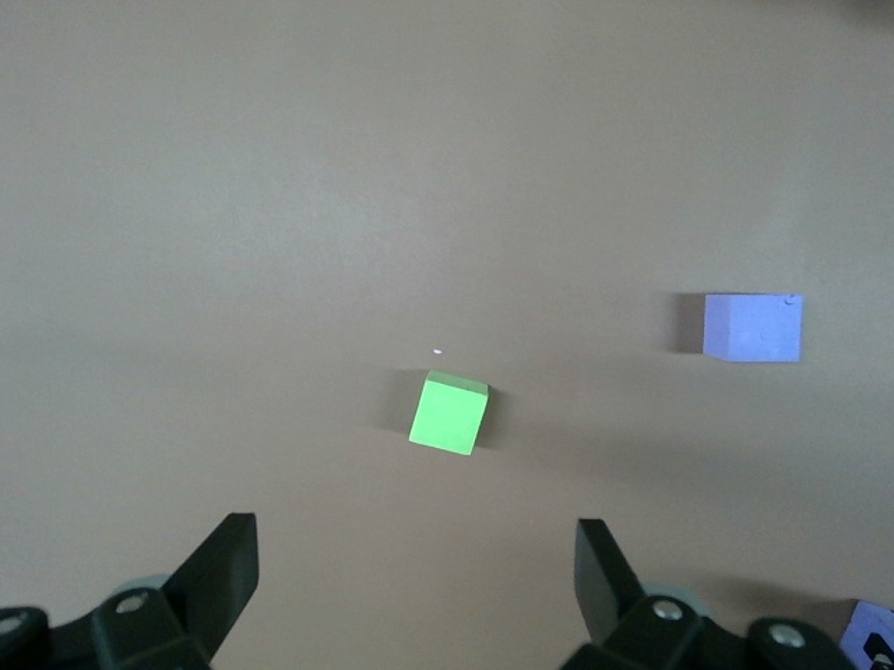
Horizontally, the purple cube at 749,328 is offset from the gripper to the right.
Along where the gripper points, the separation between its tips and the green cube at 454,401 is 33 cm.
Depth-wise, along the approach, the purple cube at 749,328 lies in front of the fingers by 32 cm.
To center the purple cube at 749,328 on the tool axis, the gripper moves 27 cm right and 5 cm up.
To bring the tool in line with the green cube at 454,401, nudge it right.
